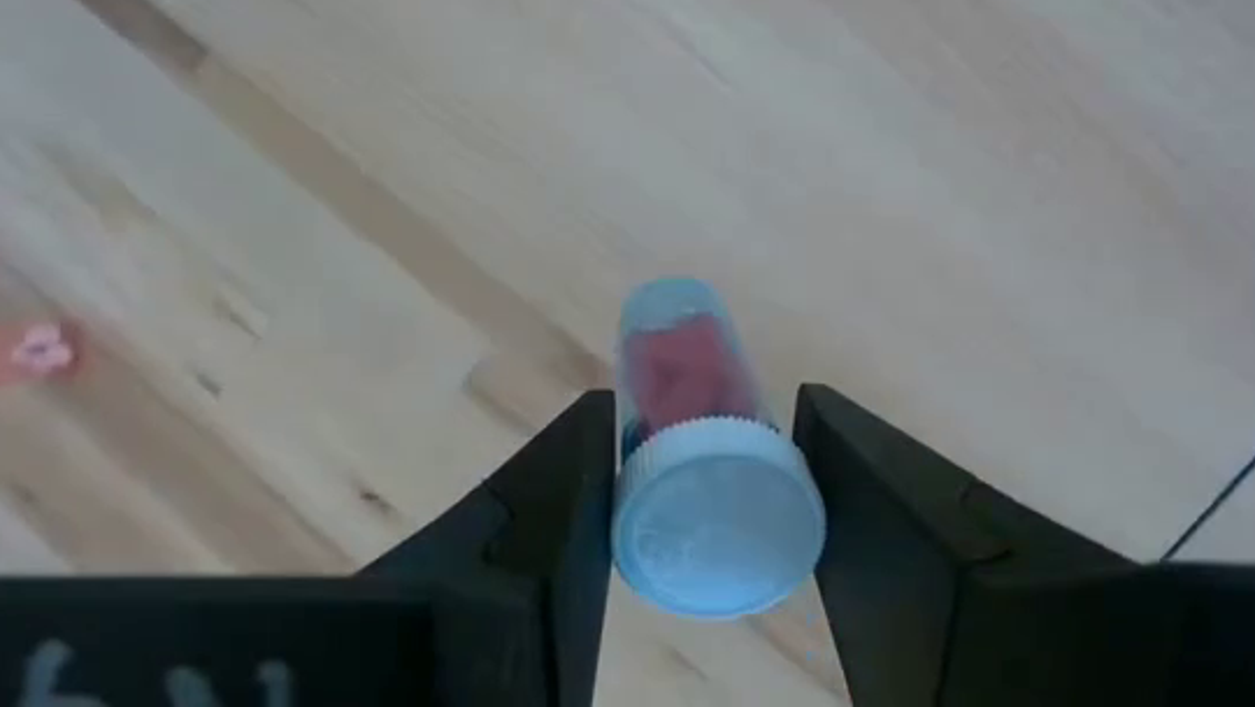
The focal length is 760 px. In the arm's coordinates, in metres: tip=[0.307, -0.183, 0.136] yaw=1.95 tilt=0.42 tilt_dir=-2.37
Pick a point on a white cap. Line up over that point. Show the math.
White cap: pixel (721, 517)
Where the gripper would land: (703, 417)
Error right in the picture ≈ 0.004 m
Error up in the picture ≈ -0.008 m
Picture right, in the arm's axes = (cos(yaw), sin(yaw)) = (cos(1.95), sin(1.95)) = (-0.370, 0.929)
Picture up, in the arm's axes = (-sin(yaw), cos(yaw)) = (-0.929, -0.370)
Move = error right × picture right + error up × picture up = 0.004 × (-0.370, 0.929) + (-0.008) × (-0.929, -0.370) = (0.006, 0.007) m
Goal = tip + move = (0.307, -0.183) + (0.006, 0.007) = (0.313, -0.176) m
Distance to move = √(0.006² + 0.007²) = 0.009 m
Already lined up (within 0.02 m)? 0.009 < 0.02, so yes
